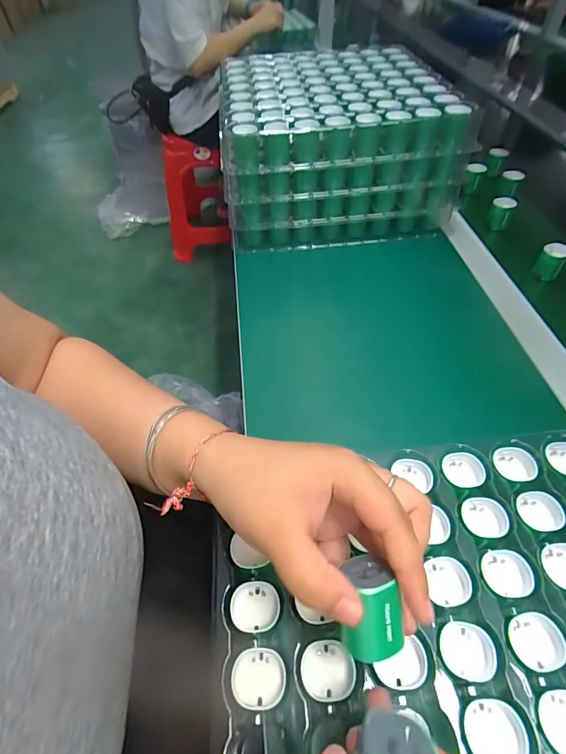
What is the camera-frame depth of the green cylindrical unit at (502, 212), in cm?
56.8
